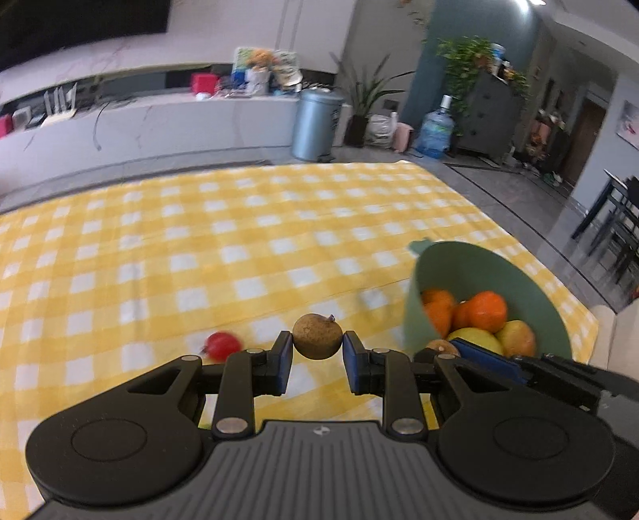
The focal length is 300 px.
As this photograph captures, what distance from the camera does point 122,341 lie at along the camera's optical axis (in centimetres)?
22.0

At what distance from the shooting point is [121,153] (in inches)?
48.86

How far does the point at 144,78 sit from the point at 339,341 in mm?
1870

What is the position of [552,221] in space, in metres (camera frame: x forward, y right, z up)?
(2.175, 2.200, 0.386)

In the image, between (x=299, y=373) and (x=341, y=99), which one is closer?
(x=299, y=373)

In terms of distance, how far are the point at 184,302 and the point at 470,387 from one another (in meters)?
0.26

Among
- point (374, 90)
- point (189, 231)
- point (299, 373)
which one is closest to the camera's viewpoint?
point (299, 373)

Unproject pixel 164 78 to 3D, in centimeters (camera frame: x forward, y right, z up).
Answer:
(134.3, -90.9, 107.3)

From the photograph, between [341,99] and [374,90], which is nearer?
[341,99]

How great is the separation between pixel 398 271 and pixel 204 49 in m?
1.74

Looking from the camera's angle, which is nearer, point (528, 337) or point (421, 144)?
point (528, 337)

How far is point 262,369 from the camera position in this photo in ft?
0.34

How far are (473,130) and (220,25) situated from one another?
2.46 metres

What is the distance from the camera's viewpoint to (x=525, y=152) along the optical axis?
384.5cm

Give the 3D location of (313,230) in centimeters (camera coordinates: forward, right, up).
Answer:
(40.9, -0.8, 4.1)

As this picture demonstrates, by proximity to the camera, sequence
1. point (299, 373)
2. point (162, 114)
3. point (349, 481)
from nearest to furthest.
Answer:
point (349, 481) → point (299, 373) → point (162, 114)

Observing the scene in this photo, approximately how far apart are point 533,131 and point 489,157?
192.0 centimetres

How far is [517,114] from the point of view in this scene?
8.850 feet

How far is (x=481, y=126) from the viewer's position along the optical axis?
2.54 m

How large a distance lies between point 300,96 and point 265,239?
1456mm

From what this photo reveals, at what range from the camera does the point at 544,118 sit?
3.63 m

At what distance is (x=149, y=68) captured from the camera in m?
1.24

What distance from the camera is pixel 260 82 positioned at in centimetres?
153.2
